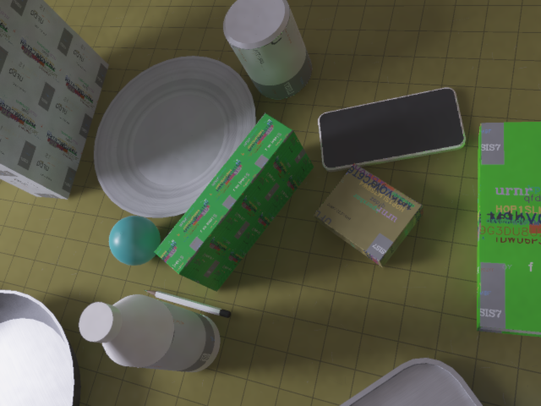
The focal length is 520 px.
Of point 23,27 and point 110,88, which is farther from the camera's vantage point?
point 110,88

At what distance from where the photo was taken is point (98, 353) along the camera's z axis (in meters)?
0.594

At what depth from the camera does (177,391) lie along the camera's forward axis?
551mm

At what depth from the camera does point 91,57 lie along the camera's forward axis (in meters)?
0.704

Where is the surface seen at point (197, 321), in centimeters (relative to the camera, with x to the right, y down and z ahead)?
(-7.2, 11.7, 51.6)

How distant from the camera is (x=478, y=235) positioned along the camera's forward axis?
1.650 feet

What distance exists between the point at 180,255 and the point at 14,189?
1.142ft

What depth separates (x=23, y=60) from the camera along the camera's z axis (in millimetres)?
597

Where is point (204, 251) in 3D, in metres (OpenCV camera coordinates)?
(-0.063, 0.047, 0.507)

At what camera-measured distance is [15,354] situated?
2.039 ft

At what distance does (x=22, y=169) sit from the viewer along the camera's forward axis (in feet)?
1.989

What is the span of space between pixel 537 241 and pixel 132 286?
42.8cm

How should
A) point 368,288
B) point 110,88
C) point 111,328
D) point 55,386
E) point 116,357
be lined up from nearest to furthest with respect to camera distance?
1. point 111,328
2. point 116,357
3. point 368,288
4. point 55,386
5. point 110,88

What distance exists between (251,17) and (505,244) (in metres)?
0.336

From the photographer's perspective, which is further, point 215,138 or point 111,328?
point 215,138

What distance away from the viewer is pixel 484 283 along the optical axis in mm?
463

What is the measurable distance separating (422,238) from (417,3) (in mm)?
289
